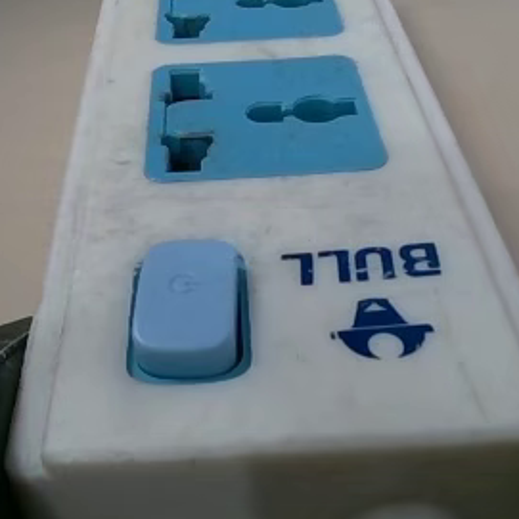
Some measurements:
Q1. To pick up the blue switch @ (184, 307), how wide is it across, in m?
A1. ~0.011 m.

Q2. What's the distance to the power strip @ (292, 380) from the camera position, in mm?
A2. ~74 mm.

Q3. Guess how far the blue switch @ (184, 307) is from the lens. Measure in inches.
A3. ~3.1 in.

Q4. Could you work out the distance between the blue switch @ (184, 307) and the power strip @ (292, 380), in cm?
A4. ~1.3 cm.

